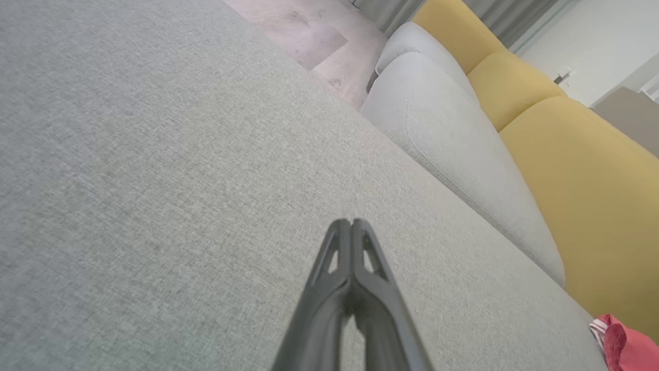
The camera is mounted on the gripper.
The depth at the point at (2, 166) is 14.0cm.
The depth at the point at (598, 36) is 200.1cm.
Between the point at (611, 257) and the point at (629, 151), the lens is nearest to the point at (611, 257).
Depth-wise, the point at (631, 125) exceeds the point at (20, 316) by 122.6cm.
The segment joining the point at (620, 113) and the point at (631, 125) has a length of 12.8cm.
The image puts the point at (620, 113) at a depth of 144.1cm.
